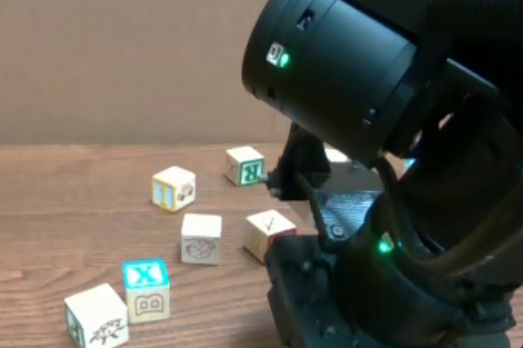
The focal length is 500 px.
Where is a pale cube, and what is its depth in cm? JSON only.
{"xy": [200, 225], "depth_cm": 40.1}
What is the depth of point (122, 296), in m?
0.369
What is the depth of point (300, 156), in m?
0.265
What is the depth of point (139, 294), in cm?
33.1
